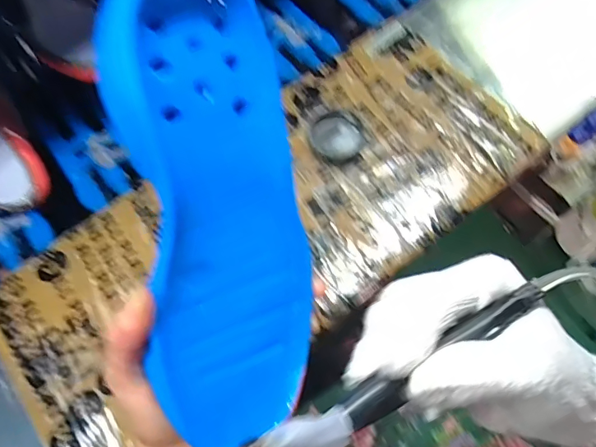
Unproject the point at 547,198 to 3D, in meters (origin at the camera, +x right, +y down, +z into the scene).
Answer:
(0.308, -0.031, 0.545)

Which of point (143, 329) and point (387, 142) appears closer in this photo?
point (143, 329)

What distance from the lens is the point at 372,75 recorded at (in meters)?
0.53

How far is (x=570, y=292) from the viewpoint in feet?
3.50

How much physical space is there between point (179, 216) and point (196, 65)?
0.08 meters

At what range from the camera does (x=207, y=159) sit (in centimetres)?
24.1

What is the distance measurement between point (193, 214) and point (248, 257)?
42 millimetres

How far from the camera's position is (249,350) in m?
0.27

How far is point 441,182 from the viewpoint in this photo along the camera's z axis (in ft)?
1.57

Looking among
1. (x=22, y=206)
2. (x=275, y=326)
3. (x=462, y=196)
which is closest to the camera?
(x=275, y=326)

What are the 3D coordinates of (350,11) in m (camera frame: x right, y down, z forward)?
(0.072, -0.291, 0.622)

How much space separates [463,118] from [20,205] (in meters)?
0.51

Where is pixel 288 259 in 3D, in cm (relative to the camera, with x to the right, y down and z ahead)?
(-0.5, 2.1, 27.3)

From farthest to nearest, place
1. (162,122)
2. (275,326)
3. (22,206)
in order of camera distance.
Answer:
1. (22,206)
2. (275,326)
3. (162,122)

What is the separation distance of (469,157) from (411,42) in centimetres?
16.6

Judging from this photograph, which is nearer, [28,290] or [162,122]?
[162,122]

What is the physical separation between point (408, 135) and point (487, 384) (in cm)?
35.5

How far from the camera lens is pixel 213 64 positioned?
0.23 meters

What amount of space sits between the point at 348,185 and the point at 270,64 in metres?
0.26

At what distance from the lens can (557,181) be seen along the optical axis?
52.8 centimetres

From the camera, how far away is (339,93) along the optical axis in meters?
0.52

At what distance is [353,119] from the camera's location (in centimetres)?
49.6

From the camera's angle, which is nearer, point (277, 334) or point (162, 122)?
point (162, 122)
